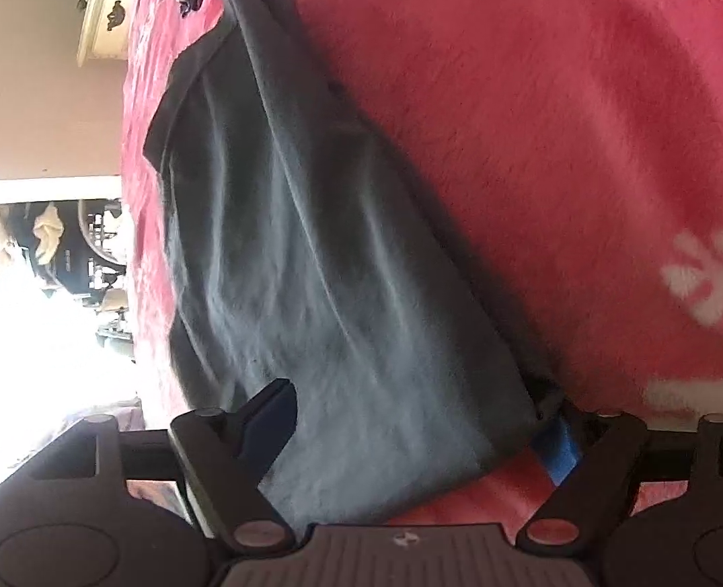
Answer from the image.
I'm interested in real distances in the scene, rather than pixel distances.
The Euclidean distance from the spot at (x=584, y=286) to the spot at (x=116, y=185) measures 1.781m.
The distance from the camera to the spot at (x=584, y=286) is 0.123m.
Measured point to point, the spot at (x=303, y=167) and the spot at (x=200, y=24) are 0.326m apart.
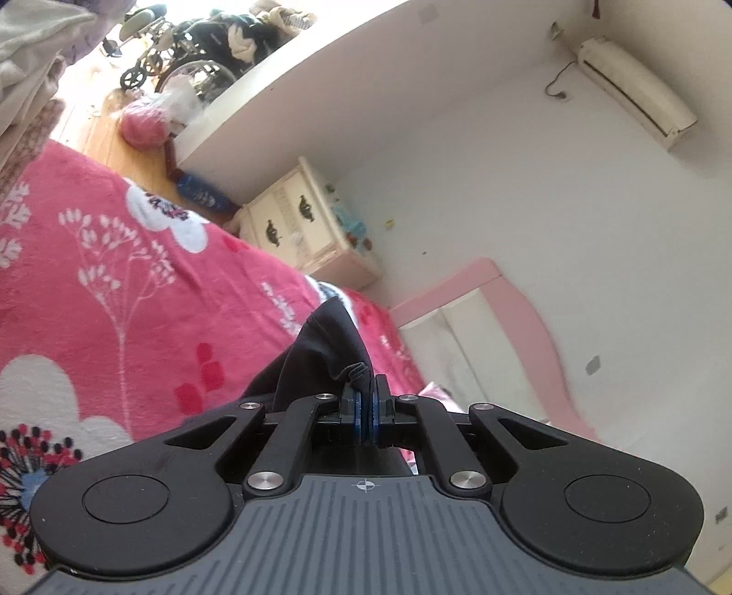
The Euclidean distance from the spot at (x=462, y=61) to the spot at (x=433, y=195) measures 0.714m.
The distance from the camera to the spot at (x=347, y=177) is 1.709m.
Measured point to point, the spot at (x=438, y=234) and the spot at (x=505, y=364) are 0.643m apart.
